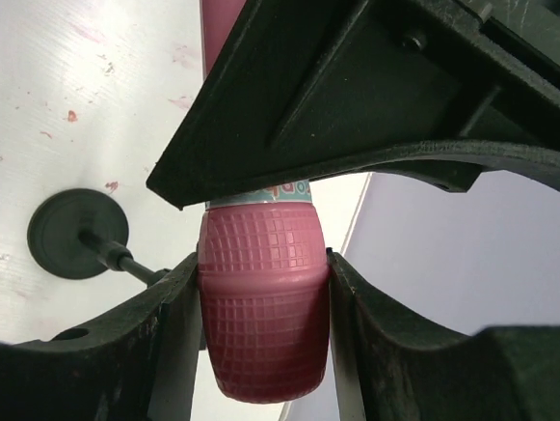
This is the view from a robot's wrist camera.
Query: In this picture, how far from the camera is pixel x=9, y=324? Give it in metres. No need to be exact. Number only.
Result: 0.42
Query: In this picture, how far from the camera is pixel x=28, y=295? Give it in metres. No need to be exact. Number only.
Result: 0.43
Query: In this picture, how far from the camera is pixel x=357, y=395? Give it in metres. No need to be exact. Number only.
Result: 0.08
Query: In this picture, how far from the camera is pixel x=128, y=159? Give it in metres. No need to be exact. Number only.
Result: 0.49
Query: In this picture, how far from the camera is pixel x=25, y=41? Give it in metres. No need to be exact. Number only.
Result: 0.40
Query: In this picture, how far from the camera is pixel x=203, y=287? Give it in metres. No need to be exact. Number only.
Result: 0.12
